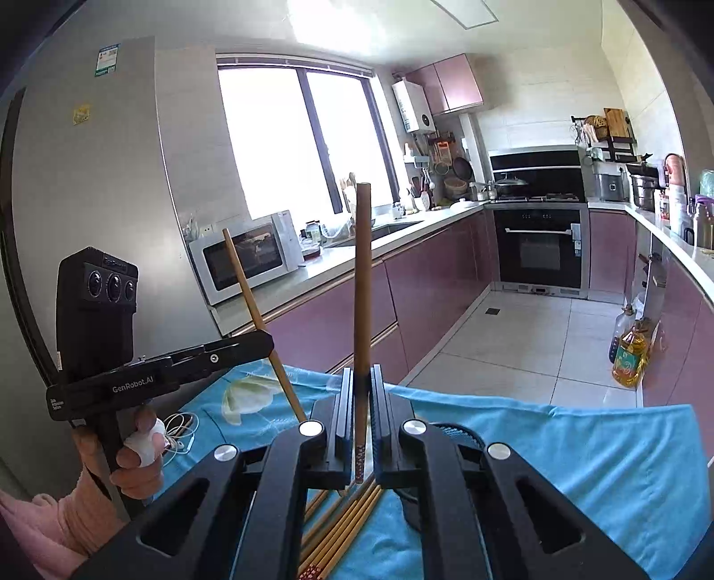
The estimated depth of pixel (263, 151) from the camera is 1.41 metres.
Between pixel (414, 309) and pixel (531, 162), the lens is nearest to pixel (414, 309).
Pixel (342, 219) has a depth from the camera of 1.64 metres.
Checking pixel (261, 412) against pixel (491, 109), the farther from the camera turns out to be pixel (491, 109).
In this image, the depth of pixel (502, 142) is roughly 2.05 metres.
